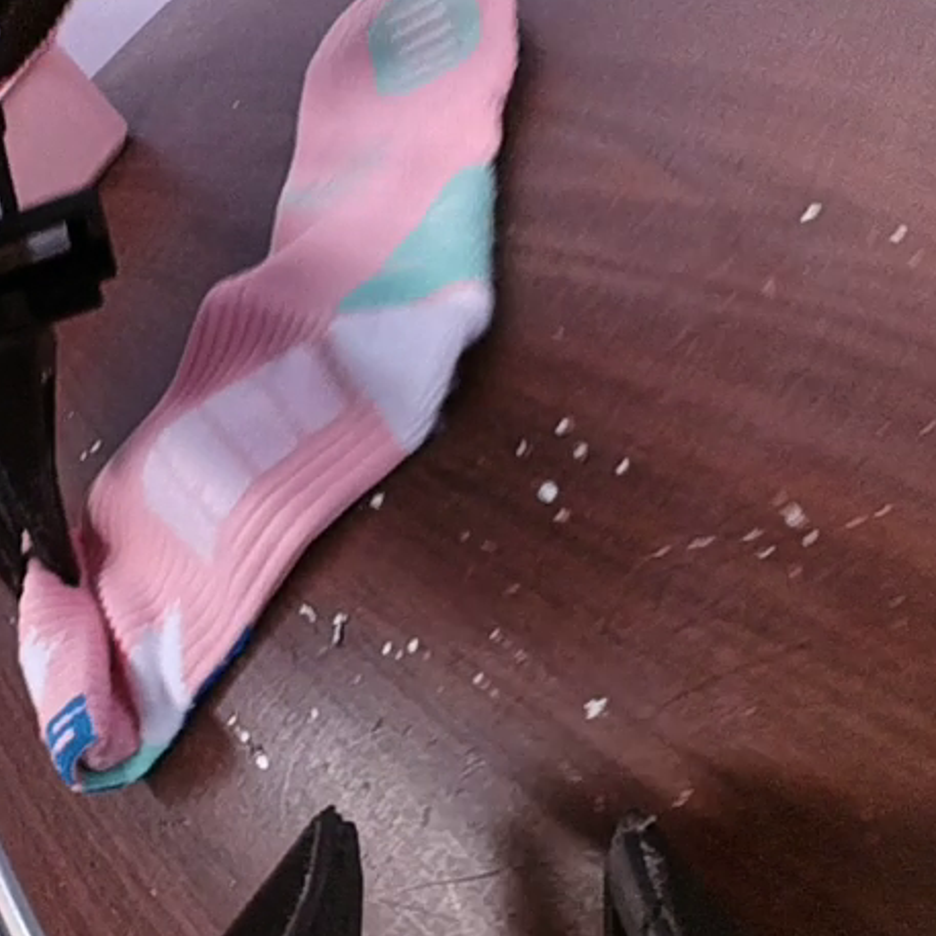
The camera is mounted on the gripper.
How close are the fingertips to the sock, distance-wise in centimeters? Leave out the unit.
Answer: 12.1
